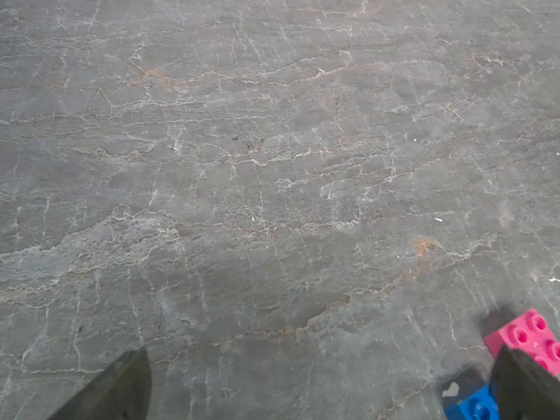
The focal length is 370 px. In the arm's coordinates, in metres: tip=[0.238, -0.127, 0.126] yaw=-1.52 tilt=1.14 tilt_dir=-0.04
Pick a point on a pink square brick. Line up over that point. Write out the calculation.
Pink square brick: at (527, 335)
Where the gripper would land: (271, 415)
Error right in the picture ≈ 0.141 m
Error up in the picture ≈ 0.035 m
Picture right, in the arm's axes = (cos(yaw), sin(yaw)) = (cos(-1.52), sin(-1.52)) = (0.051, -0.999)
Picture up, in the arm's axes = (-sin(yaw), cos(yaw)) = (0.999, 0.051)
Move = error right × picture right + error up × picture up = 0.141 × (0.051, -0.999) + 0.035 × (0.999, 0.051) = (0.042, -0.139) m
Goal = tip + move = (0.238, -0.127) + (0.042, -0.139) = (0.280, -0.266) m
Length of the move = √(0.042² + (-0.139)²) = 0.145 m
Already lined up (within 0.02 m)? 0.145 ≥ 0.02, so no
